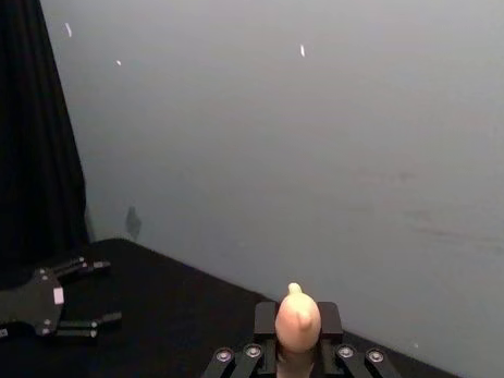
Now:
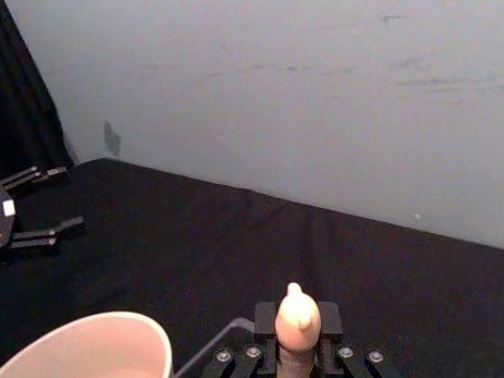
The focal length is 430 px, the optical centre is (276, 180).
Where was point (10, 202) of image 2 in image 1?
[60, 289]
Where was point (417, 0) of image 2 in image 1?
[431, 167]
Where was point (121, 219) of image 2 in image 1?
[136, 306]
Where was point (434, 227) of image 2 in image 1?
[431, 358]
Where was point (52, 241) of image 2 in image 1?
[94, 333]
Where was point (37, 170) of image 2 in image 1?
[84, 261]
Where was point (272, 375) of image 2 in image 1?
on the gripper
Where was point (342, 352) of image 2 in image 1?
on the gripper
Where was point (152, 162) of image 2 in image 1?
[169, 251]
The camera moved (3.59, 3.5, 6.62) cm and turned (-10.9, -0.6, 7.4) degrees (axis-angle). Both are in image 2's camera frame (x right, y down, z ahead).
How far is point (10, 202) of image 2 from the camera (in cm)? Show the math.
Match in image 1: (60, 289)
Lens distortion: small
Without the rotation = (60, 289) rotated by (10.9, 0.6, -7.4) degrees = (83, 230)
Parallax in x = 83 − 10 = 73 px
Pixels from centre = 83 − 276 = -193 px
Depth = (focal length × move right − pixels from centre × move ahead) ÷ parallax = (430 × 3.59 − (-193) × 6.62) ÷ 73 = (1543.7 − (-1277.66)) ÷ 73 = 2821.36 ÷ 73 = 38.6 cm
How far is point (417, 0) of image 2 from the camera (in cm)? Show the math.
Match in image 1: (431, 167)
Lens distortion: small
Without the rotation = (431, 167) rotated by (10.9, 0.6, -7.4) degrees = (432, 63)
Parallax in y = 63 − 0 = 63 px
Pixels from centre = 63 − 180 = -117 px
Depth = (focal length × move down − pixels from centre × move ahead) ÷ parallax = (430 × 3.5 − (-117) × 6.62) ÷ 63 = (1505 − (-774.54)) ÷ 63 = 2279.54 ÷ 63 = 36.2 cm
